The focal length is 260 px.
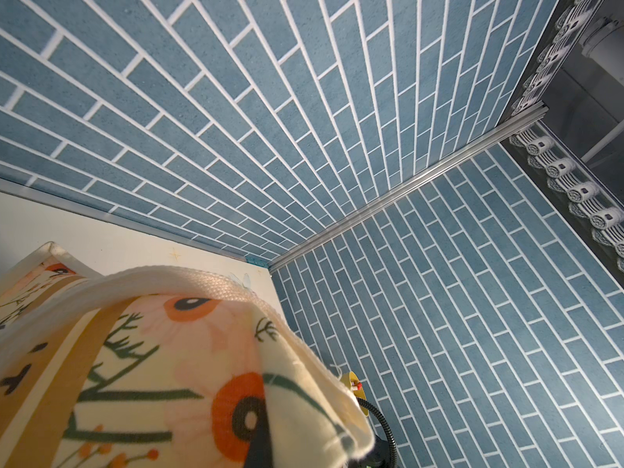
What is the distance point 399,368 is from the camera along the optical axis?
840 mm

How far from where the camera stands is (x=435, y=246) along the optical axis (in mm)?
884

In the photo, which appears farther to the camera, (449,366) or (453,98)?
(449,366)

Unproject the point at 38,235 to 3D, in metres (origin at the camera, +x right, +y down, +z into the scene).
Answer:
(-0.376, 0.001, 0.315)

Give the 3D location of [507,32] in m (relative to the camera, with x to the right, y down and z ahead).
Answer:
(0.352, -0.343, 0.555)

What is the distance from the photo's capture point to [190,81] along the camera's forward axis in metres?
0.35

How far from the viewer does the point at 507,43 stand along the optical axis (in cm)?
58.1

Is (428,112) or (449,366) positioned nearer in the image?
(428,112)

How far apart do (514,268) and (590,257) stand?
0.511 ft

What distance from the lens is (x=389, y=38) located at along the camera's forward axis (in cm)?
44.2

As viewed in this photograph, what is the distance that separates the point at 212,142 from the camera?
44.3 centimetres

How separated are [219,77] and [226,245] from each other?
18.97 inches

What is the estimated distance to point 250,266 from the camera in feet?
2.78

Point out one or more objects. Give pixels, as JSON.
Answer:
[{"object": "printed fabric", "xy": [116, 365]}]

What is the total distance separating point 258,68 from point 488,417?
3.149 ft

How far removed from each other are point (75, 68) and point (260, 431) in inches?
15.71

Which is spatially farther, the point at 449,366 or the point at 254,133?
the point at 449,366

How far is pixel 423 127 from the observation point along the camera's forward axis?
70.5 centimetres
